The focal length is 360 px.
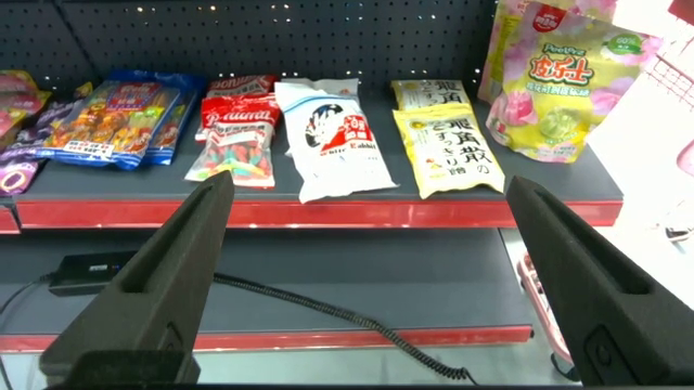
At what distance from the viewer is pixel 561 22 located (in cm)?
46.3

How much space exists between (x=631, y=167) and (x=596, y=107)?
1.445 ft

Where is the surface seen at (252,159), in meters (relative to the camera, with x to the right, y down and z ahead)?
(-0.135, -0.062, 0.501)

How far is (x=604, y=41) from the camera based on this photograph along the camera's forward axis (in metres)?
0.436

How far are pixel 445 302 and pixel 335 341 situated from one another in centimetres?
24.8

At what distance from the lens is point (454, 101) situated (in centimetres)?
58.9

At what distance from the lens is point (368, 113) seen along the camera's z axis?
600 millimetres

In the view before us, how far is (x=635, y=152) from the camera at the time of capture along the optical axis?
74.8 centimetres

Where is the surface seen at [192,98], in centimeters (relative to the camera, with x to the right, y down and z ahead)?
(-26.5, -18.0, 60.4)

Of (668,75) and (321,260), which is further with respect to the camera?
(321,260)

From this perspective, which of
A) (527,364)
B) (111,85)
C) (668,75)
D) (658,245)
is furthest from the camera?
(658,245)

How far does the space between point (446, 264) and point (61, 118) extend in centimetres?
79.3

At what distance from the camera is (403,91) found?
1.998ft

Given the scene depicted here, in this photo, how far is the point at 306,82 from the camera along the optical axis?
1.943 ft

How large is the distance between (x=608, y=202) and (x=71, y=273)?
3.363 feet

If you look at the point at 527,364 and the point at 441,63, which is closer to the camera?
the point at 441,63

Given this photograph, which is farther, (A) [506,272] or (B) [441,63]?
(A) [506,272]

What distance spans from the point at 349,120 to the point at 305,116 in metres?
0.063

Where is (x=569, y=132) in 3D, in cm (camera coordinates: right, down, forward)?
(30.8, -9.9, 49.5)

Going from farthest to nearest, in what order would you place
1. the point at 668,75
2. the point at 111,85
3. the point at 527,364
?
1. the point at 527,364
2. the point at 111,85
3. the point at 668,75

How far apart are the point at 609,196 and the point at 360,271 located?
49.9 centimetres

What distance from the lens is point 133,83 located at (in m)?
0.595

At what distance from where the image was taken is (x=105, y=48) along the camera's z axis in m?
0.598
